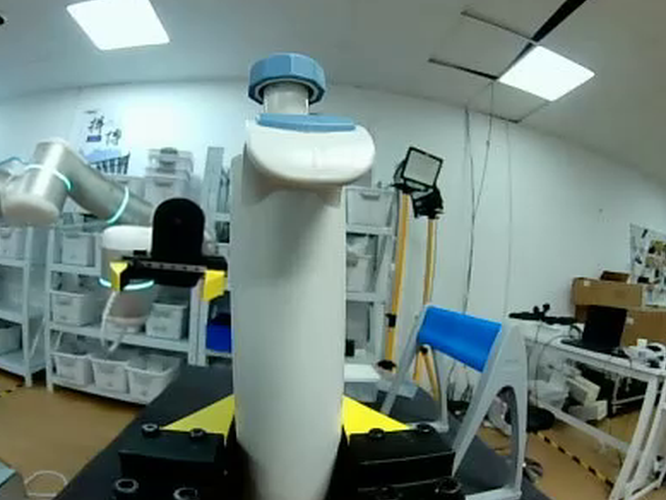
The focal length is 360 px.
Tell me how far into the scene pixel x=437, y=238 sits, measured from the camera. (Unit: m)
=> 2.86 meters
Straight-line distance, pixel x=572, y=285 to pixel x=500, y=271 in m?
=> 0.88 meters
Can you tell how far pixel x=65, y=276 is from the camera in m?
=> 2.36 meters
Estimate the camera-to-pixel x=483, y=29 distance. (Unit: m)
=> 1.85 meters
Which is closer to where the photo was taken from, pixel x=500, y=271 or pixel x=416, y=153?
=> pixel x=416, y=153
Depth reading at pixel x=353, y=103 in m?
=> 2.85 meters
